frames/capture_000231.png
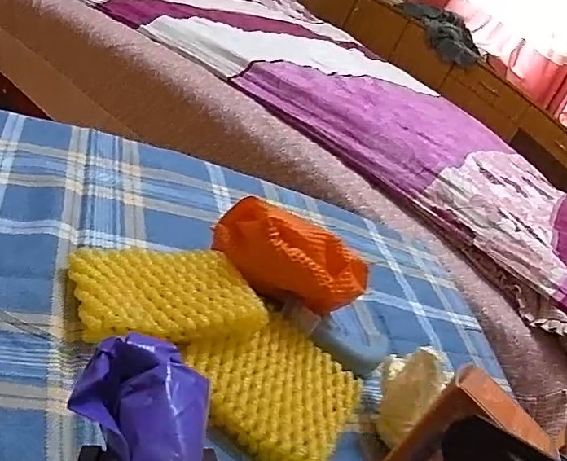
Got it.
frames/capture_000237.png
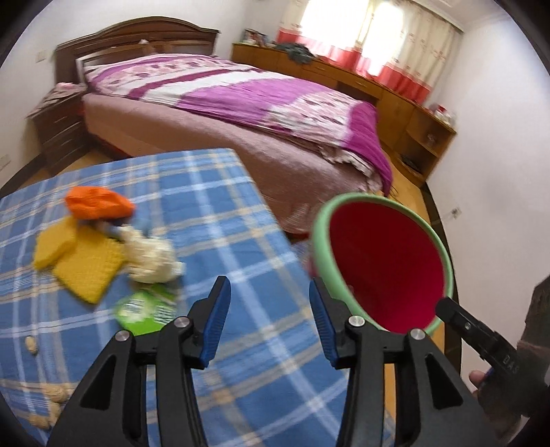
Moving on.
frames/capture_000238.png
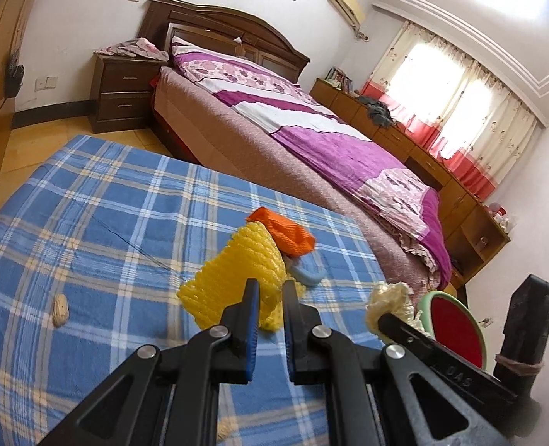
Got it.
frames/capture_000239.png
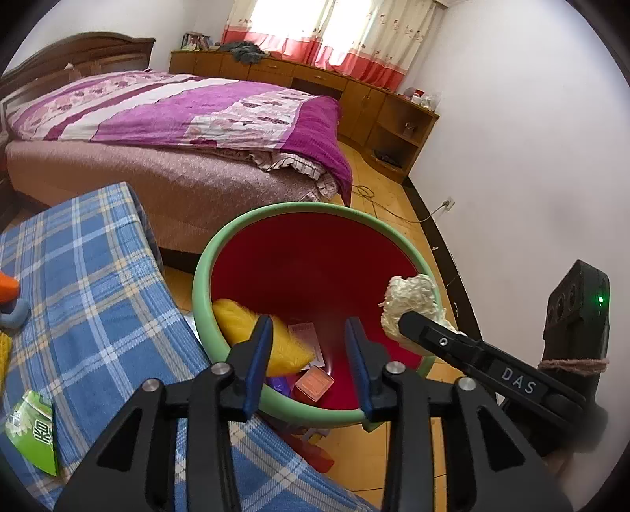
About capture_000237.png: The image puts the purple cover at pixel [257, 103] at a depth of 70.1 cm.
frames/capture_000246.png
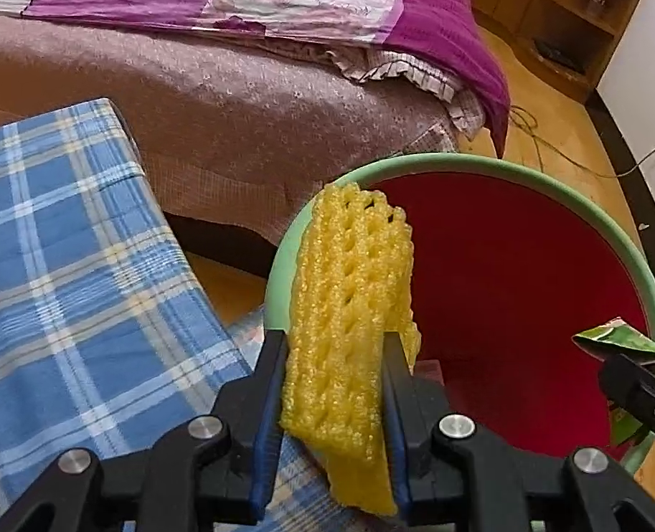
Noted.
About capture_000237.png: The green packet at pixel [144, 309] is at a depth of 14.1 cm.
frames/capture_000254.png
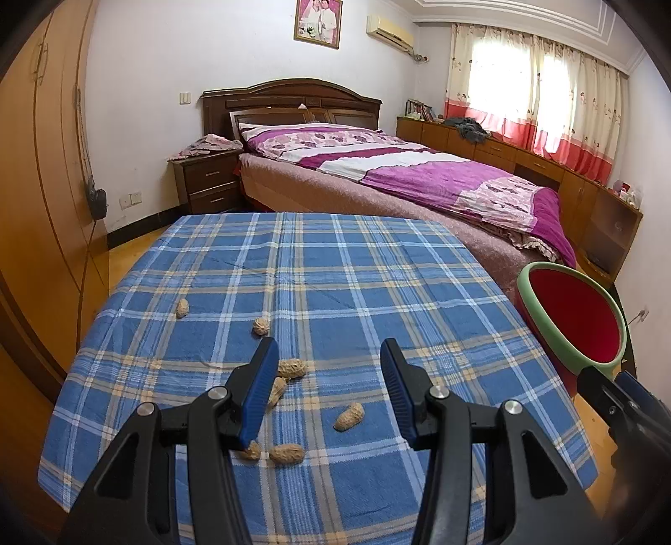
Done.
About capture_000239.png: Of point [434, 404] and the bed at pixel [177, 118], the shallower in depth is point [434, 404].
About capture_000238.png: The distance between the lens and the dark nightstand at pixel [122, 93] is 110.4 cm.
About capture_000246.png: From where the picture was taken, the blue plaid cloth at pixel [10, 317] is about 18.7 cm away.
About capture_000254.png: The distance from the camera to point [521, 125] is 209.6 cm.
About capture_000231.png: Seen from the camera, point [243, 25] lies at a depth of 144.8 cm.
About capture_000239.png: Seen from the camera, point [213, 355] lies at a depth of 14.5 cm.
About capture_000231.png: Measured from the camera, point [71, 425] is 16.4 cm away.
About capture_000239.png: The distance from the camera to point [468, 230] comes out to 118.3 cm.
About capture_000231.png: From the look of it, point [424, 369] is 22.7 cm from the camera.
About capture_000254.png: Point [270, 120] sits 178.4 cm from the camera.
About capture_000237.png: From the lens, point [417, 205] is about 165.7 cm away.
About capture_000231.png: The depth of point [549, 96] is 286.1 cm.
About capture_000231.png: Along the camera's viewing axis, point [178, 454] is 9.0 cm out.
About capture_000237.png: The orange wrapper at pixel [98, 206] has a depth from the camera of 16.6 cm.
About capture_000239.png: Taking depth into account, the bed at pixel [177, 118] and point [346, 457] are 111.7 cm apart.
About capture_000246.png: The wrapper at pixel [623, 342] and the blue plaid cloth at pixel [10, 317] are 30.0 cm apart.
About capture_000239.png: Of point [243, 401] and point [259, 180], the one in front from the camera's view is point [243, 401].
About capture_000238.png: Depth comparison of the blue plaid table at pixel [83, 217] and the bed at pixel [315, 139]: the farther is the bed.
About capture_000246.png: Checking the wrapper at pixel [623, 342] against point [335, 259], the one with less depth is point [335, 259].
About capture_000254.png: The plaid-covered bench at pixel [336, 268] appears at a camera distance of 35.3 cm.
